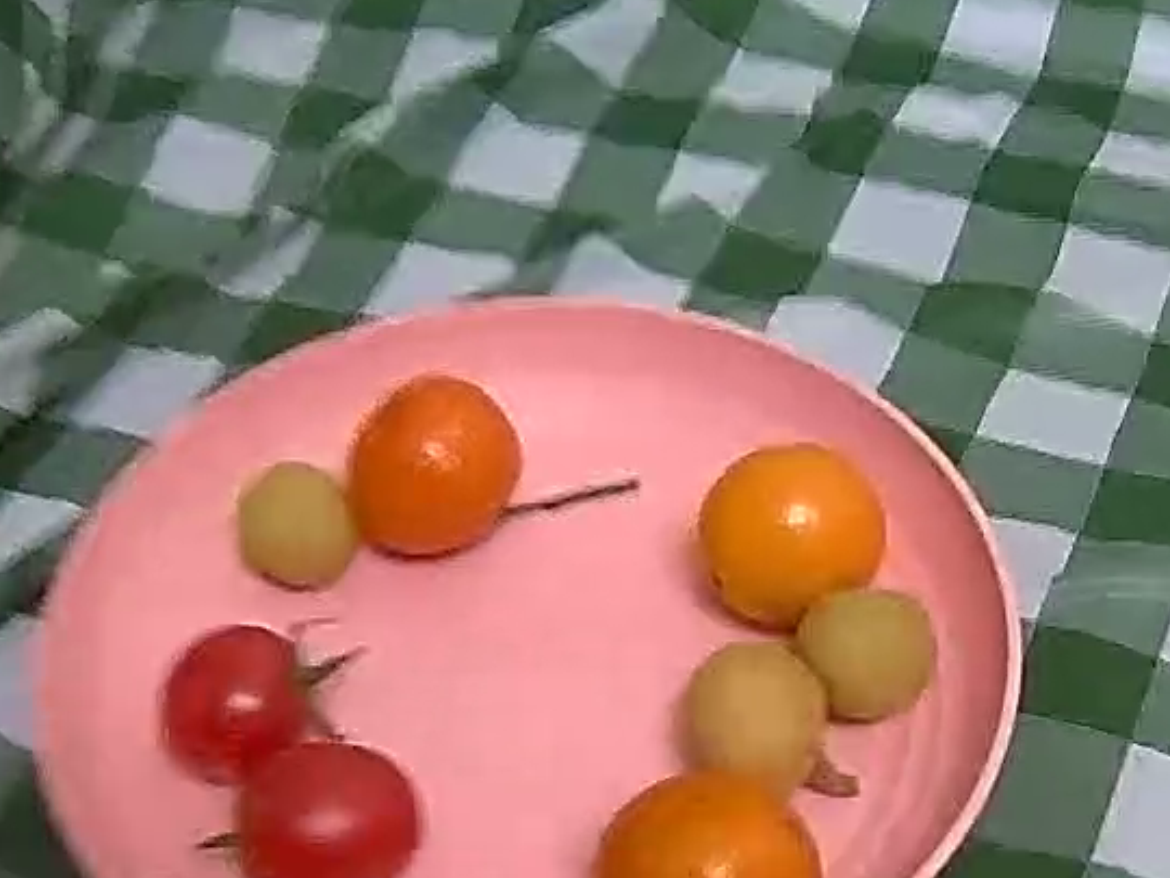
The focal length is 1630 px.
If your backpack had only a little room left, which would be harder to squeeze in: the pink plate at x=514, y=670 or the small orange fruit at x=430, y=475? the pink plate
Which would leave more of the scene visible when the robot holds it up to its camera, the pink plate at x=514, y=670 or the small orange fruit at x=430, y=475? the small orange fruit
